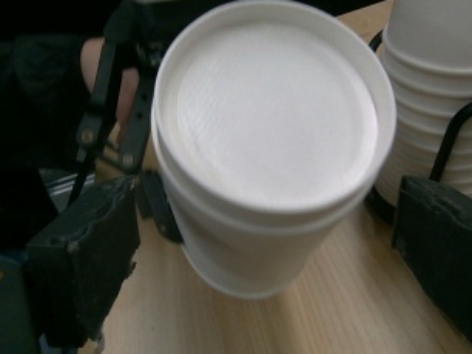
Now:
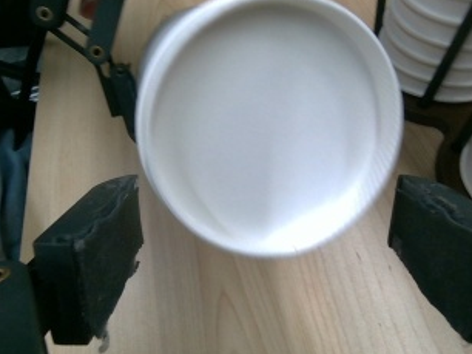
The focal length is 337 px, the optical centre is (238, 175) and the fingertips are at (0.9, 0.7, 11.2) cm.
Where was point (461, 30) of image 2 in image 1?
[446, 139]
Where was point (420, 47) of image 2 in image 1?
[416, 154]
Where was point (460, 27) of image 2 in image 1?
[444, 136]
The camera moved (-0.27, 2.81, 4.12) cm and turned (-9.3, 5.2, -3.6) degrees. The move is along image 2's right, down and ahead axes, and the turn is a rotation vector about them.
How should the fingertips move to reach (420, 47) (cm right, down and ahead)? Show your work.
Match in image 1: (416, 154)
Lens distortion: small
Without the rotation = (416, 154) rotated by (9.3, -5.2, 3.6) degrees = (384, 110)
Shift in y = 110 − 47 = 63 px
Pixels from centre = 110 − 175 = -65 px
Depth = (focal length × move down − pixels from centre × move ahead) / shift = (337 × 2.81 − (-65) × 4.12) / 63 = (946.97 − (-267.8)) / 63 = 1214.77 / 63 = 19.3 cm
Right of the camera ≈ 10.5 cm
Down from the camera ≈ -7.5 cm
From the fingertips = (right, down, depth) − fingertips = (10.5, -7.5, 19.3) − (0.9, 0.7, 11.2) = (9.6, -8.2, 8.1) cm
Between the fingers? no
